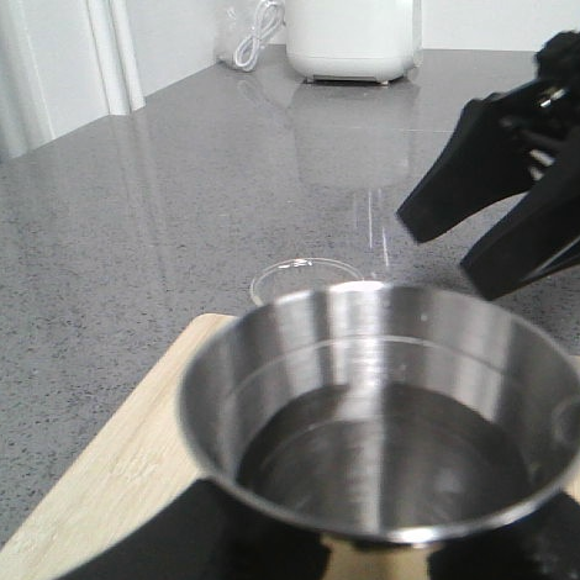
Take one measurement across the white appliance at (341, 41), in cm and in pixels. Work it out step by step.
True size ≈ 20.9 cm
Endpoints: (286, 41), (421, 41)
Size in pixels = 421 − 286 = 135 px
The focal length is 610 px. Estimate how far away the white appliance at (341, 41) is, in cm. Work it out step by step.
Distance = focal length × true size / size in pixels = 610 × 20.9 / 135 = 94.4 cm
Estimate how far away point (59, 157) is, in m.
0.651
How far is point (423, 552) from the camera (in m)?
0.061
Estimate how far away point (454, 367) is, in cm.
12.2
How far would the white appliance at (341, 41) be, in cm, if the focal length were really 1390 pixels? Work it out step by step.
Distance = focal length × true size / size in pixels = 1390 × 20.9 / 135 = 215.2 cm
